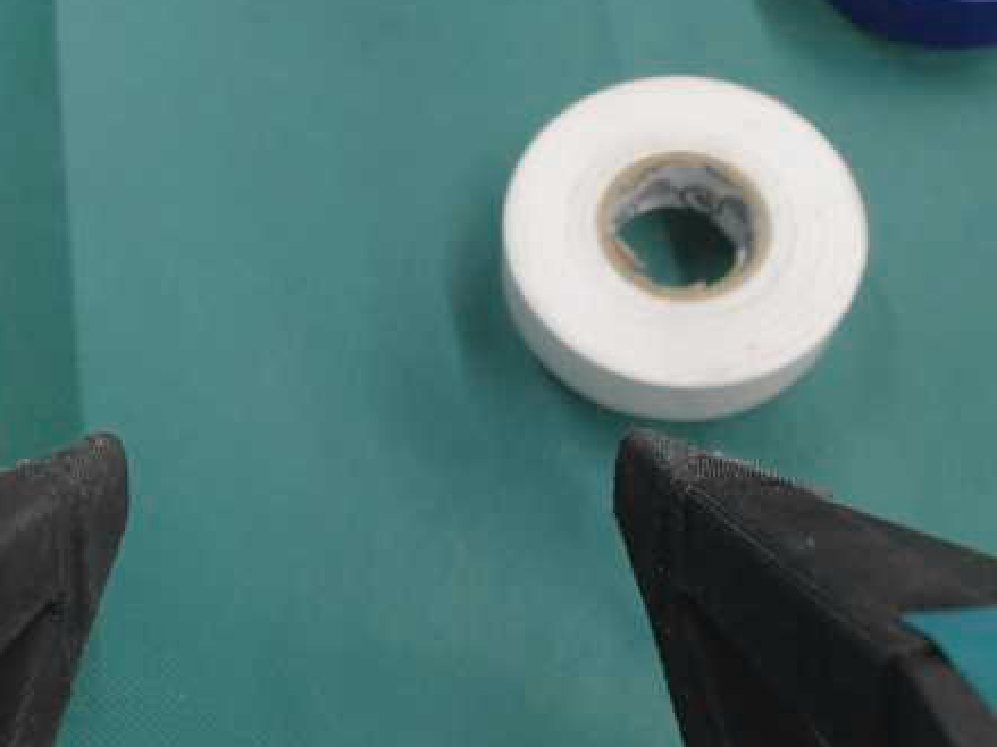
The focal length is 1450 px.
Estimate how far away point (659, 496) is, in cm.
14.5
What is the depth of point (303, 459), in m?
0.315
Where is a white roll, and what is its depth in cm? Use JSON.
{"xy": [698, 144], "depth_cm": 31.7}
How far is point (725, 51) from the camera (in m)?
0.350
